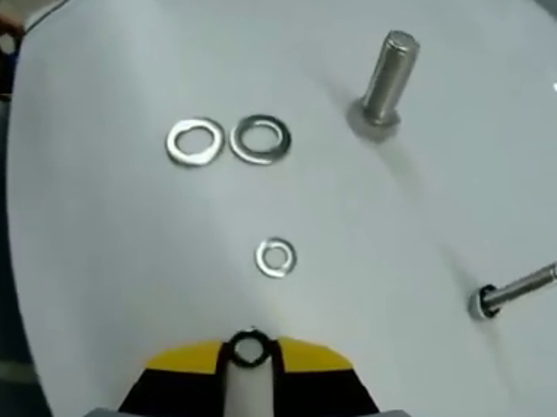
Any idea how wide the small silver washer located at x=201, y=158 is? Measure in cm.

Around 3.5 centimetres, I'd say.

